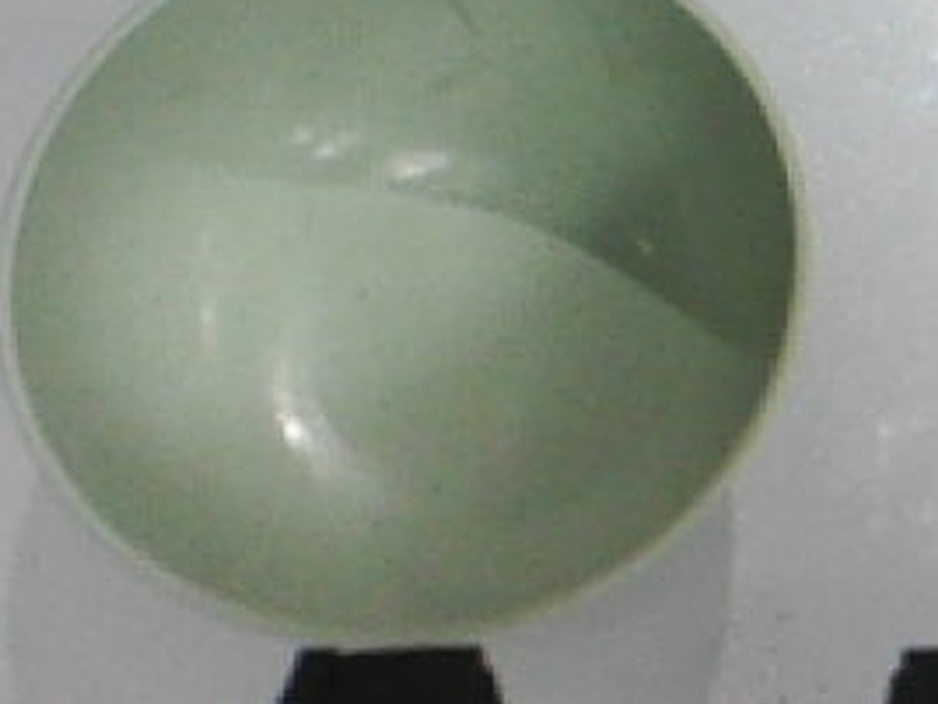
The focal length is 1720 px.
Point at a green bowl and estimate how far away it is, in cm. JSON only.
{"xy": [404, 243], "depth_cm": 34.1}
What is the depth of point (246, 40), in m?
0.307
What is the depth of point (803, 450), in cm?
33.2
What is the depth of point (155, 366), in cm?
30.8
